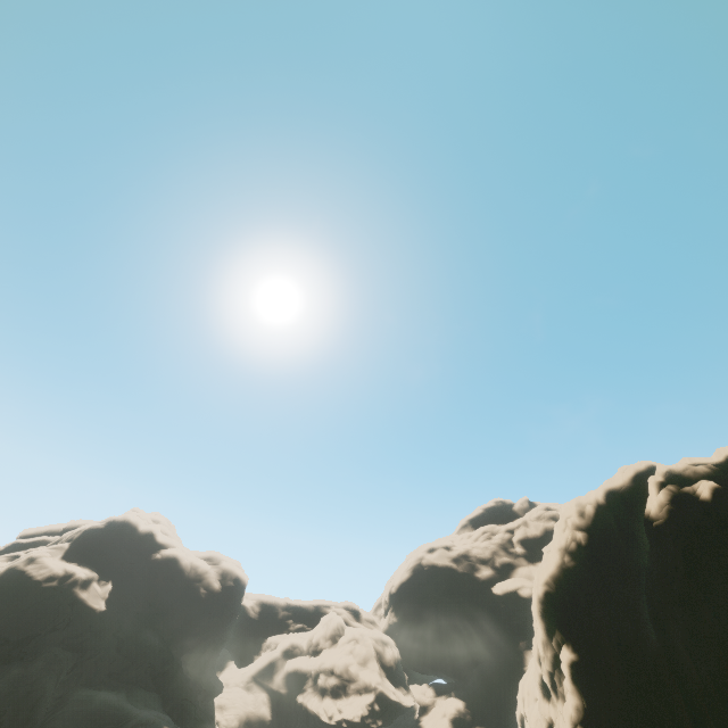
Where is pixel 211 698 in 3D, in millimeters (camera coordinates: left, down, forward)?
(25179, 55132, 59906)

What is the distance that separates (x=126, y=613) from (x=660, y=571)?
7006cm

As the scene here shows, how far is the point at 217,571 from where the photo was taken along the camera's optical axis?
73.4 m

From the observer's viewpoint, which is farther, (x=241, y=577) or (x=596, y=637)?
(x=241, y=577)

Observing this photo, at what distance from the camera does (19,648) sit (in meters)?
45.1

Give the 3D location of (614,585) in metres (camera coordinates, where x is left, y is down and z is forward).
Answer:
(-18.82, 16.60, 27.31)

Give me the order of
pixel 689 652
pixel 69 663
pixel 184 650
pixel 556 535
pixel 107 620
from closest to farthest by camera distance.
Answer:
pixel 689 652
pixel 556 535
pixel 69 663
pixel 107 620
pixel 184 650

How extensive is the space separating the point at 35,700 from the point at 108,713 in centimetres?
868

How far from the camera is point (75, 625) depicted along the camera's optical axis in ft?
162

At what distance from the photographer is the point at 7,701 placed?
1560 inches

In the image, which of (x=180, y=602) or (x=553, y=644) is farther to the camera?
(x=180, y=602)

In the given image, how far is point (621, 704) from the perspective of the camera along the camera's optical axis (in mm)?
23984

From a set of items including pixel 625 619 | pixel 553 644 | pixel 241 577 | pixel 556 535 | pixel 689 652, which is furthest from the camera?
pixel 241 577

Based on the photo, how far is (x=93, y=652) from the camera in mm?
50375

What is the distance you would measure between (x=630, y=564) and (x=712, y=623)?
5191mm

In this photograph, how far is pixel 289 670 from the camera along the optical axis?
79.8 metres

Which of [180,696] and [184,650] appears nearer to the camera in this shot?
[180,696]

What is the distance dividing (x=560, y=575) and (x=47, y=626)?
61674 mm

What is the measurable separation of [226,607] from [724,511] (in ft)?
246

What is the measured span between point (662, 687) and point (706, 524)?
1093cm

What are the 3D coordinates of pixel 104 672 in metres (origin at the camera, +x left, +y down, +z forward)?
(36.37, 43.22, 50.94)

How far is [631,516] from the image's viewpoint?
28.5m

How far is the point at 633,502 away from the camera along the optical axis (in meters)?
28.7
